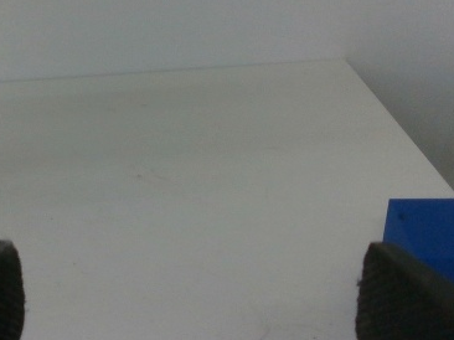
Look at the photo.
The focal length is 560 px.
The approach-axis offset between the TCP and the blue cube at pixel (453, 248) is 14.5 centimeters.
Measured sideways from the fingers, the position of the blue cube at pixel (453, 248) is 13.9 centimeters right.
